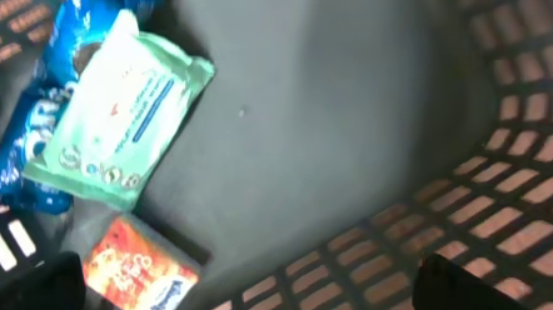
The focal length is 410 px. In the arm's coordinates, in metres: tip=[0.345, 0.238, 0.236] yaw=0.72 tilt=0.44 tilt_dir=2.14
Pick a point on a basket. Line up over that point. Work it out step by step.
Basket: at (544, 94)
Spot straight below the gripper: (225, 168)
Gap right in the image ≈ 0.220 m
Gap up in the image ≈ 0.057 m
Image right, in the arm's axes = (cos(yaw), sin(yaw)) = (cos(0.72), sin(0.72)) = (0.752, 0.659)
Image up, in the arm's axes = (-sin(yaw), cos(yaw)) = (-0.659, 0.752)
Move = gap right × image right + gap up × image up = 0.220 × (0.752, 0.659) + 0.057 × (-0.659, 0.752) = (0.128, 0.188) m
Goal = tip + move = (0.345, 0.238) + (0.128, 0.188) = (0.473, 0.426) m
Distance to move = √(0.128² + 0.188²) = 0.227 m
Lined up to begin with (within 0.02 m)? 0.227 ≥ 0.02, so no
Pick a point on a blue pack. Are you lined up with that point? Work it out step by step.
Blue pack: at (19, 161)
Spot straight below the gripper: (225, 168)
Gap right in the image ≈ -0.146 m
Gap up in the image ≈ 0.006 m
Image right, in the arm's axes = (cos(yaw), sin(yaw)) = (cos(0.72), sin(0.72)) = (0.752, 0.659)
Image up, in the arm's axes = (-sin(yaw), cos(yaw)) = (-0.659, 0.752)
Move = gap right × image right + gap up × image up = -0.146 × (0.752, 0.659) + 0.006 × (-0.659, 0.752) = (-0.114, -0.092) m
Goal = tip + move = (0.345, 0.238) + (-0.114, -0.092) = (0.231, 0.146) m
Distance to move = √((-0.114)² + (-0.092)²) = 0.146 m
Lined up (within 0.02 m)? 0.146 ≥ 0.02, so no
